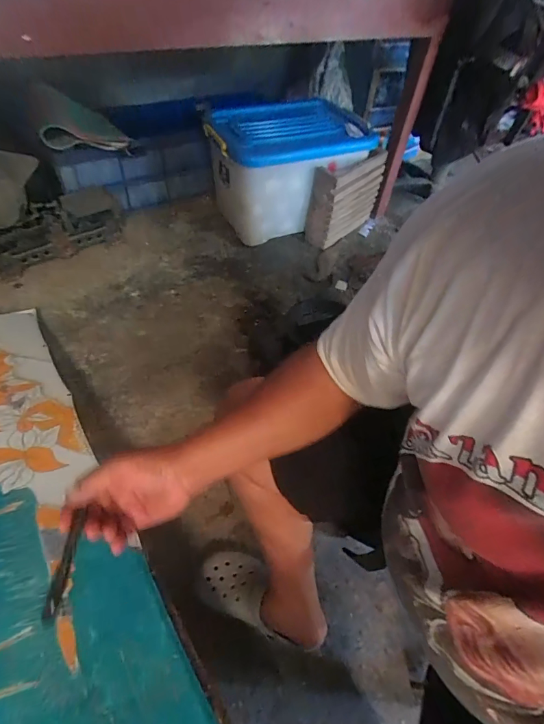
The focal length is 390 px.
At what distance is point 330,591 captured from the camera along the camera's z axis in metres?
0.801

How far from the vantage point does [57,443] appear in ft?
2.614

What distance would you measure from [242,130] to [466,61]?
2.289ft

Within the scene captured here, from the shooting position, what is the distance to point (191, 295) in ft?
4.333

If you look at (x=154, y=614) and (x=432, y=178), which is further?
(x=432, y=178)

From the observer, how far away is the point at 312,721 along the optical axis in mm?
666

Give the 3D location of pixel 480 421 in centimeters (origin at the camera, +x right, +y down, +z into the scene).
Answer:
(11.8, 3.4, 22.0)

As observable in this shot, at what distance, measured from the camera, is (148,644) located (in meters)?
0.534

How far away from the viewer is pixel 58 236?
1.346 metres

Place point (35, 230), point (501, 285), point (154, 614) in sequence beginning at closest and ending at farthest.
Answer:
point (501, 285) < point (154, 614) < point (35, 230)

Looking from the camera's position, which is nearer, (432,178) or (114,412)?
(114,412)

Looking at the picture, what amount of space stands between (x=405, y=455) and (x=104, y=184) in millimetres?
1511

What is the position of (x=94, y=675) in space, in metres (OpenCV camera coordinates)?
(-0.229, 0.405, 0.503)

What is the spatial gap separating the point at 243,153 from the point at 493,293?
4.086 feet

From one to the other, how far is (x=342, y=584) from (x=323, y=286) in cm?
93.9

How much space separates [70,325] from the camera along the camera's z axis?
1.196 meters

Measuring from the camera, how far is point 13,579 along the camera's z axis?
1.898 feet

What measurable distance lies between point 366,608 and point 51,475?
0.671 meters

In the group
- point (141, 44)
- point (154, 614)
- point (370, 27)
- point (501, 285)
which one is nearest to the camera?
point (501, 285)

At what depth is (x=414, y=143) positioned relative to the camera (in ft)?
5.820

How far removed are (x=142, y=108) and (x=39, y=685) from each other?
1.856 m

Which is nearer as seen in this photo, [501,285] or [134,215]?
[501,285]

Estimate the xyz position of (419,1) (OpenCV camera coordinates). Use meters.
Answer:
(0.414, -1.012, 1.093)
